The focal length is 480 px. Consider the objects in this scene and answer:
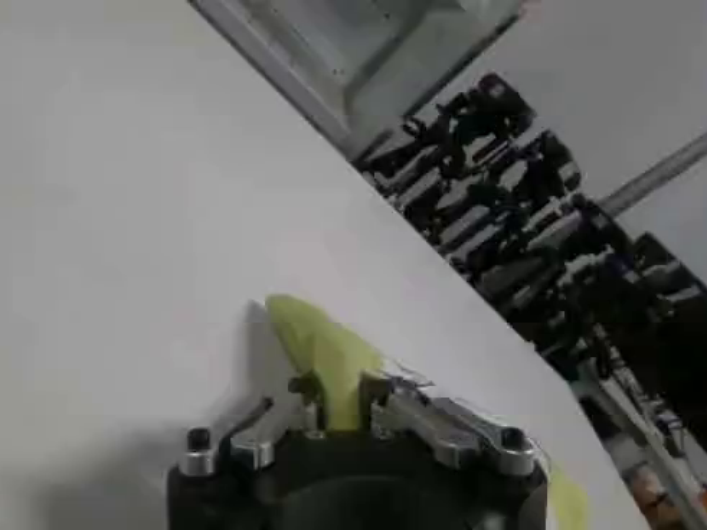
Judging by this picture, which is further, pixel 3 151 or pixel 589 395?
pixel 589 395

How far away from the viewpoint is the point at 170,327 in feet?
0.626

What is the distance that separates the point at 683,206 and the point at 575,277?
783 millimetres

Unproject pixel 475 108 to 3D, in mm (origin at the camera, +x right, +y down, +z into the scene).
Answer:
(303, -392, 1225)

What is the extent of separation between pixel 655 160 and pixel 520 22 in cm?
78.7

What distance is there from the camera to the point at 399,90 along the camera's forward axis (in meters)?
1.018

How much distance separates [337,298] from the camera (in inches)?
13.23

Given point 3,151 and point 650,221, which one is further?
point 650,221

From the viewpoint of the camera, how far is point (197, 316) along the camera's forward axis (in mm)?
208

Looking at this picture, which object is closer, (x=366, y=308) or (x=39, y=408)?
(x=39, y=408)

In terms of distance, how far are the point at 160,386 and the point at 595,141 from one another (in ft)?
6.353

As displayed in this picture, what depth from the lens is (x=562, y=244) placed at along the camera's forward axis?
1.506 meters

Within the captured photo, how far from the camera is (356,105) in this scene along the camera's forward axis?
1.143 meters

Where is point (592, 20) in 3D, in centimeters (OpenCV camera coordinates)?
(73.5, -75.6, 154.1)

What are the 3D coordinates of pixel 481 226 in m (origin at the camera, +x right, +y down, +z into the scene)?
(0.365, -0.110, 1.410)

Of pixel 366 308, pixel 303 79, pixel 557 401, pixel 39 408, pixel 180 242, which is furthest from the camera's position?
pixel 303 79

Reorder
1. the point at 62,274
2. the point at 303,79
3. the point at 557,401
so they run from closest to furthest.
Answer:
the point at 62,274, the point at 557,401, the point at 303,79

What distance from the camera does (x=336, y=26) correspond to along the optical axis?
1274 mm

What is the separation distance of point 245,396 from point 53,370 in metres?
0.081

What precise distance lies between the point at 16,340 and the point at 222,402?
8.0cm

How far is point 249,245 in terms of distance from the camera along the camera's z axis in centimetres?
28.4

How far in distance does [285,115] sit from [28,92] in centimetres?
32.6

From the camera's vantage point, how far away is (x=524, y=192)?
138.0 centimetres
